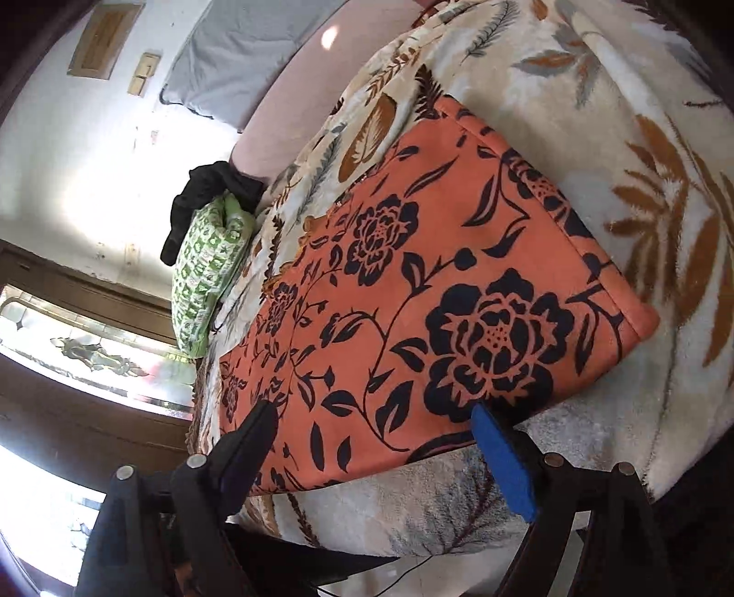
(1) As seen in the photo, which lies farther from the camera: the spot at x=538, y=442 or the spot at x=273, y=391?
1) the spot at x=273, y=391 2) the spot at x=538, y=442
Solution: 1) the spot at x=273, y=391
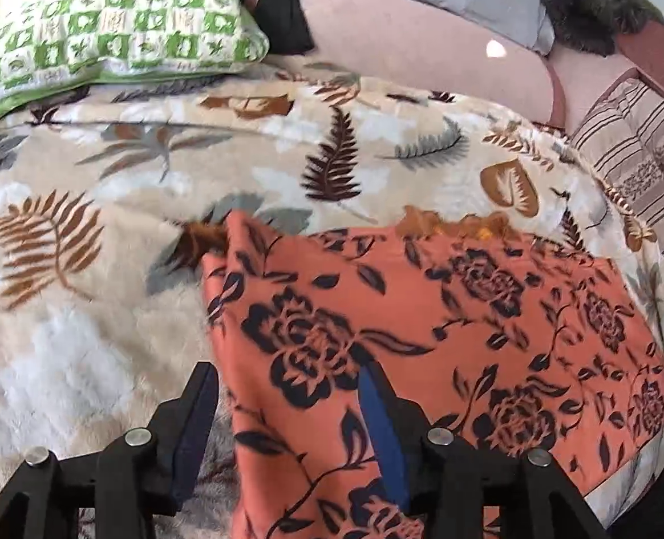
(2) As seen in the photo, which lies farther from the camera: the spot at x=92, y=159 or the spot at x=529, y=185?
1) the spot at x=92, y=159 2) the spot at x=529, y=185
Solution: 2) the spot at x=529, y=185
